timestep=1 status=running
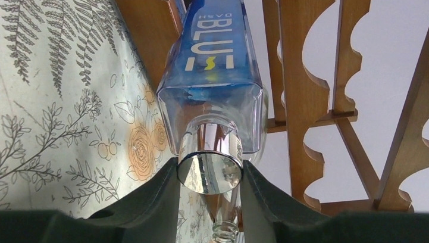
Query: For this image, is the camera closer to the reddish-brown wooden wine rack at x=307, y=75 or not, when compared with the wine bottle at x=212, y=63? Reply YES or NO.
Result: NO
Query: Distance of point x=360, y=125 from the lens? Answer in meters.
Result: Approximately 0.585m
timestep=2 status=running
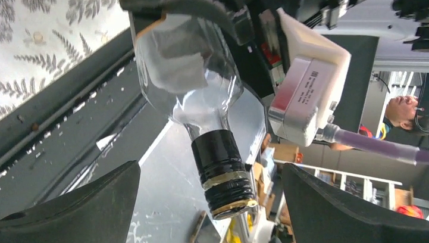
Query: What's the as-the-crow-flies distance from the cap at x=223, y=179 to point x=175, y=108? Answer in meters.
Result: Approximately 0.058m
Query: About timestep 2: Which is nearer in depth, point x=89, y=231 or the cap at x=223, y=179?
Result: Point x=89, y=231
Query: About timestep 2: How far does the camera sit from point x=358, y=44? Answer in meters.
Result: Approximately 0.698m
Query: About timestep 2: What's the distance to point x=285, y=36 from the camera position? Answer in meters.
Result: Approximately 0.158m
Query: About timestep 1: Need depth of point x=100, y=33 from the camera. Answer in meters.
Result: Approximately 0.168m
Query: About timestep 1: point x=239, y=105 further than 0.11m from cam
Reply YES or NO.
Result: YES
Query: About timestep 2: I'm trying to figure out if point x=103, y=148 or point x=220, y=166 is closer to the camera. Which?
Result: Point x=220, y=166
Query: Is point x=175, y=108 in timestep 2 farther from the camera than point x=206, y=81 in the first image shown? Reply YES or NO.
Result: YES
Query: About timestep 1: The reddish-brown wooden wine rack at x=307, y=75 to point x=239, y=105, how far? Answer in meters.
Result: Approximately 0.098m
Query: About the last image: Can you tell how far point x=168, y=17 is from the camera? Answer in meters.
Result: Approximately 0.180m
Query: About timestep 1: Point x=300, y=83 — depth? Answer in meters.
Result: Approximately 0.221m
